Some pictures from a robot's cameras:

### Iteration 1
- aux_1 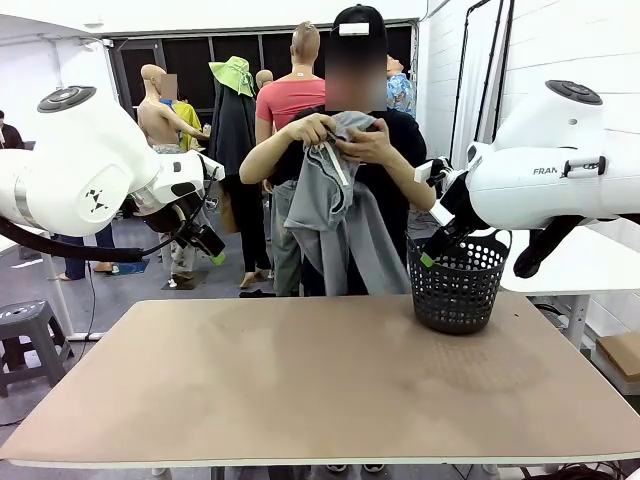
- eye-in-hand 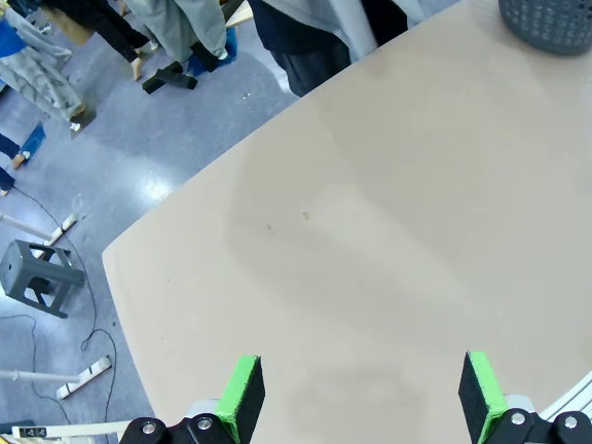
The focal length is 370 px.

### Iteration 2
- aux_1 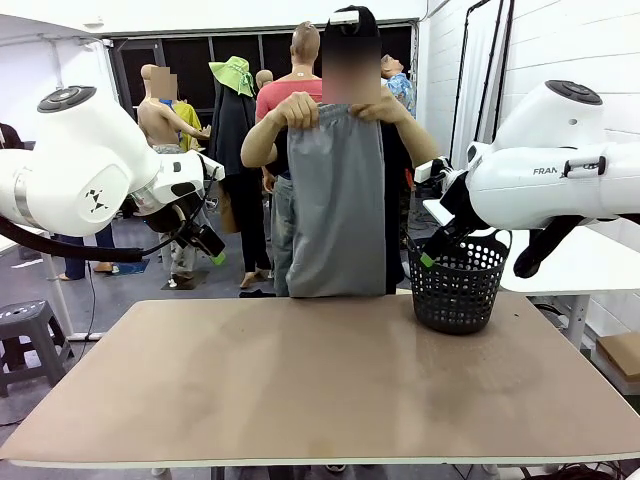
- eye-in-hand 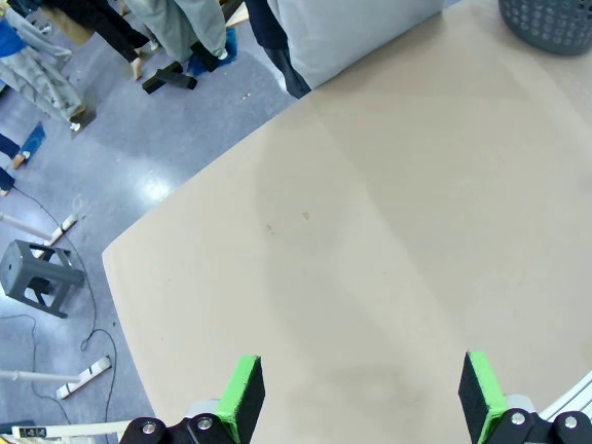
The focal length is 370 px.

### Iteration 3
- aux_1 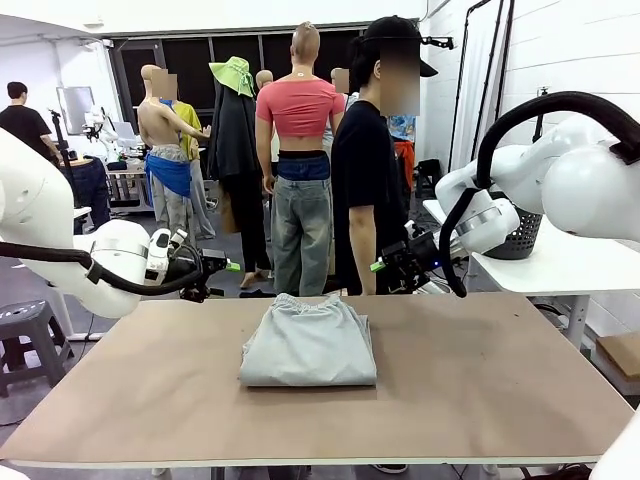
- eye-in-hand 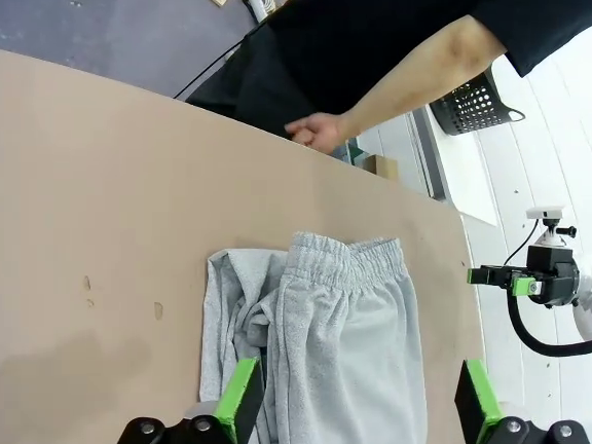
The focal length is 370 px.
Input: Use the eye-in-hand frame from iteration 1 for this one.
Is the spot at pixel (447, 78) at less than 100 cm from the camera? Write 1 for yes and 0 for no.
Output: 1
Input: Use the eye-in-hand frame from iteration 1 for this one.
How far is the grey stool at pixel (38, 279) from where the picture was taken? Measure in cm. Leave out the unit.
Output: 174.0
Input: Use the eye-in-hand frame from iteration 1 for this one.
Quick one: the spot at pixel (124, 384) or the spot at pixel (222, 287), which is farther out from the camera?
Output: spot at pixel (124, 384)
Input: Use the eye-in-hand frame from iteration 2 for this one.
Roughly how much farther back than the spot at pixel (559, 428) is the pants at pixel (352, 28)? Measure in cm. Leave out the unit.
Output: 43.1
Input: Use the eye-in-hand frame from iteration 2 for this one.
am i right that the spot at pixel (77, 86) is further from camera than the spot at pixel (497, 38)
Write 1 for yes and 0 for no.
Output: 1
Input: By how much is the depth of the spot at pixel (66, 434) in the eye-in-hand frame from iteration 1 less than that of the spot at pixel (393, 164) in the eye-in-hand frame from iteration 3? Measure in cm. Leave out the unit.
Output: 78.4
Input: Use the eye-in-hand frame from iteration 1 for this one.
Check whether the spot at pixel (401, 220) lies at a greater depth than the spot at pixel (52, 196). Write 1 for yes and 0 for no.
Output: 0
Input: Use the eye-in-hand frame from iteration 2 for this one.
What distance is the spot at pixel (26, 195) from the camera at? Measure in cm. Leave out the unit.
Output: 239.5
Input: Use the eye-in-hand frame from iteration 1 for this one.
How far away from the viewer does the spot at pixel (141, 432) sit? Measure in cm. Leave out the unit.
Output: 8.1
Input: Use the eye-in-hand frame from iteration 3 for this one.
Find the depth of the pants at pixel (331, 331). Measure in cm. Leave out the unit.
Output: 27.7
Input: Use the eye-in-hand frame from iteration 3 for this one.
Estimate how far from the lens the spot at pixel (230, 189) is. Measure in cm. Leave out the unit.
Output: 34.2
